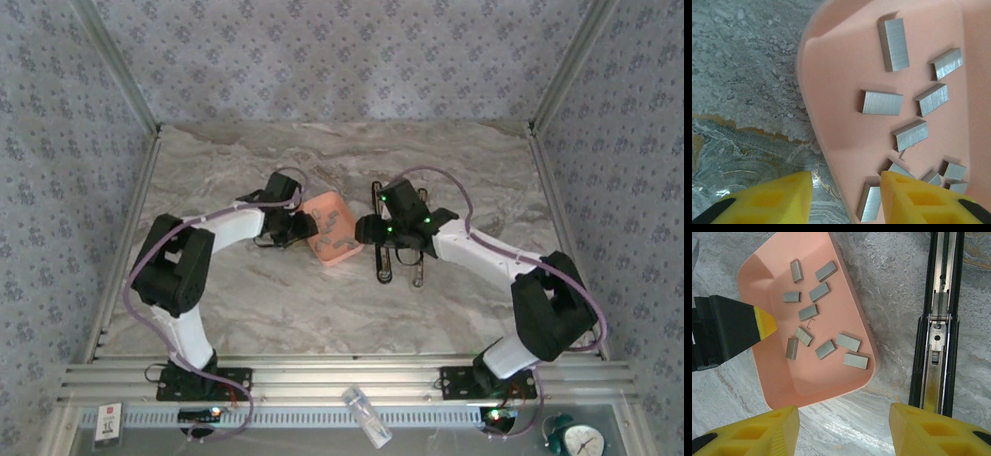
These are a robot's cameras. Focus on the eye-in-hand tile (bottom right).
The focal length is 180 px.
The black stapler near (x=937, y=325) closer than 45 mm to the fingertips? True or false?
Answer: False
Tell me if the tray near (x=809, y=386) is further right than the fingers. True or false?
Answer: False
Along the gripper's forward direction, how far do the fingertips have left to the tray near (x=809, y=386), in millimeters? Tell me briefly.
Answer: Roughly 107 mm.
